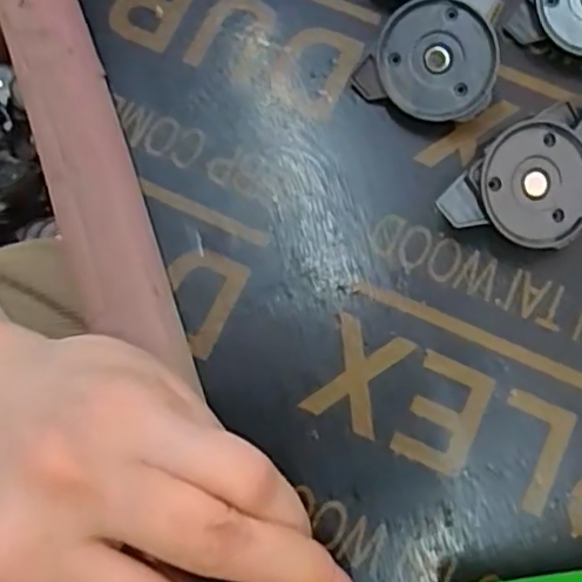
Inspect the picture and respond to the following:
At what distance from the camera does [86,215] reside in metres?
0.27

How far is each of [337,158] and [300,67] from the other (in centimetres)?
4.0

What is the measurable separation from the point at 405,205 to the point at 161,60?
11.1 cm

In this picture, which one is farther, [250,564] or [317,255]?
[317,255]

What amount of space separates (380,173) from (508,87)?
0.06 m

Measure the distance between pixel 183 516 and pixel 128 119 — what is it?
151mm

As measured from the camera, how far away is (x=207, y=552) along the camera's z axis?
20.3 cm

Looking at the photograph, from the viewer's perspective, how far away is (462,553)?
23.8 centimetres

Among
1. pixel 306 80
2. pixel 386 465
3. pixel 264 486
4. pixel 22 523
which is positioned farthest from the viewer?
pixel 306 80

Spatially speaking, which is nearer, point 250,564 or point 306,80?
point 250,564

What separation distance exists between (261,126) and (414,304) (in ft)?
0.29

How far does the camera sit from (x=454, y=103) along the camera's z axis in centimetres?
25.0

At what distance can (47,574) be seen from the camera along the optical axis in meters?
0.19

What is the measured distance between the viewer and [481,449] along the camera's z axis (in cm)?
24.3

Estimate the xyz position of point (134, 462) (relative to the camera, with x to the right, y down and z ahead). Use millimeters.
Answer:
(-40, 44, 199)

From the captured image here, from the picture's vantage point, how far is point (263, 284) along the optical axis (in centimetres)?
26.0

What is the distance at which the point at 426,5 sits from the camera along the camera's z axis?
0.794 ft

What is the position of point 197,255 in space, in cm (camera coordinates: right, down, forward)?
(-3.3, -1.3, 26.7)

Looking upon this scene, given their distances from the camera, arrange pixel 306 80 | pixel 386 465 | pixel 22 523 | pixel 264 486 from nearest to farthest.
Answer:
pixel 22 523, pixel 264 486, pixel 386 465, pixel 306 80

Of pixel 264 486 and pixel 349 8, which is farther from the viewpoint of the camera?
pixel 349 8

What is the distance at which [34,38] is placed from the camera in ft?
0.92

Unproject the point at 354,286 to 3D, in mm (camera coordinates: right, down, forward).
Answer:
(23, -2, 257)
